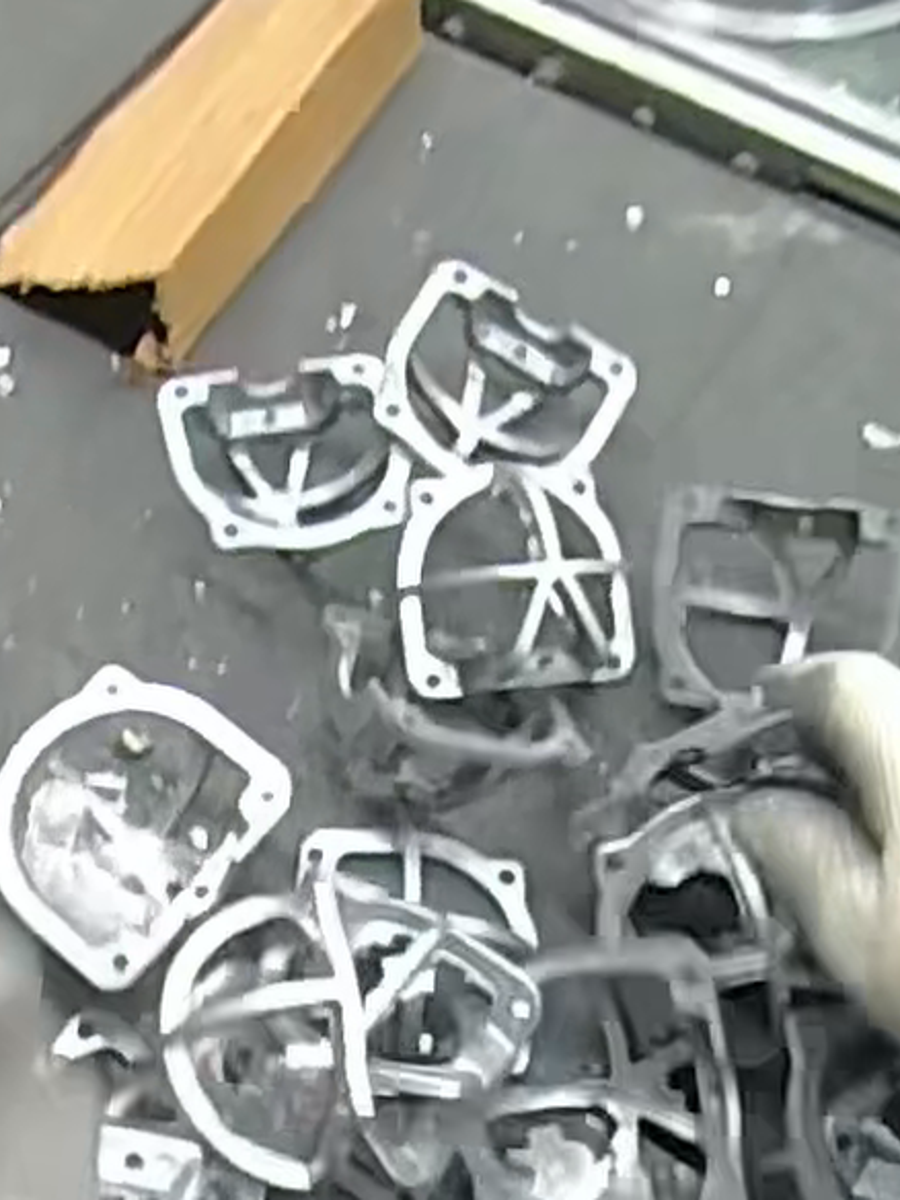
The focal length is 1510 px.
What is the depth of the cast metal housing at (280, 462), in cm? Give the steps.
Opposite edges: (167, 459), (411, 459)
Actual size ≈ 9.0 cm
Size in pixels = 411 - 167 = 244 px
Distance from the camera = focal length · actual size / size in pixels = 1510 · 9.0 / 244 = 55.7 cm
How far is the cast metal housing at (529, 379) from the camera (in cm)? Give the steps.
Opposite edges: (393, 332), (601, 452)
Actual size ≈ 8.9 cm
Size in pixels = √((601 - 393)² + (452 - 332)²) = 240 px
Distance from the camera = focal length · actual size / size in pixels = 1510 · 8.9 / 240 = 56.0 cm
